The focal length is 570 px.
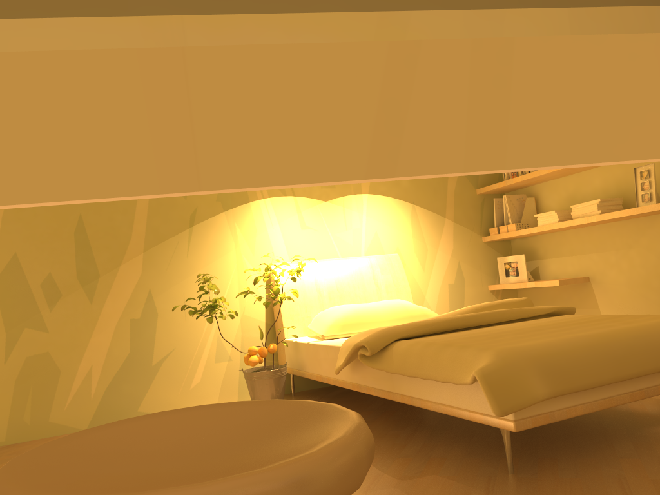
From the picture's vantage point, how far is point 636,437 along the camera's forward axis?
2166mm

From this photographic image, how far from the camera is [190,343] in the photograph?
3.67m

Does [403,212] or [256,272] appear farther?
[403,212]

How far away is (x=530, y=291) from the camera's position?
4.68m

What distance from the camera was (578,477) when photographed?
1816mm

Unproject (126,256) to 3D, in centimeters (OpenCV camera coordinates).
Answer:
(-127, 6, 356)

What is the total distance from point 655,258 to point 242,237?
2.70m

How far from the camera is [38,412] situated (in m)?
3.28

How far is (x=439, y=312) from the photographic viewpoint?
14.7 feet

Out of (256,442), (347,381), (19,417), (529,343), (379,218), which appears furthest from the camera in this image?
(379,218)

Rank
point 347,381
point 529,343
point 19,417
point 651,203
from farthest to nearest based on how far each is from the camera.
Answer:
point 651,203
point 19,417
point 347,381
point 529,343

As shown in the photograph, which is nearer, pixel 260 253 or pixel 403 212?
pixel 260 253

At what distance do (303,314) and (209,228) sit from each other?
850 mm

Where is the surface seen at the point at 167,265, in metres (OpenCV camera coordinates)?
(-1.04, 0.12, 3.66)

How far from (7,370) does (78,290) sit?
577 millimetres

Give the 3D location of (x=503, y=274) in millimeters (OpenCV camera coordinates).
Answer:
(1402, 216, 4615)

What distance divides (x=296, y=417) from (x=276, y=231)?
340 centimetres

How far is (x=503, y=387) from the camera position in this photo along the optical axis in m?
1.75

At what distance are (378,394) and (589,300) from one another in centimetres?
231

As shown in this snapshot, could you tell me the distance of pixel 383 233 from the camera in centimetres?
435

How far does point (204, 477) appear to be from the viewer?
0.47m

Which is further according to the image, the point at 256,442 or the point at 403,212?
the point at 403,212

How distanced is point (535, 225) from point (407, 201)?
1.03 m
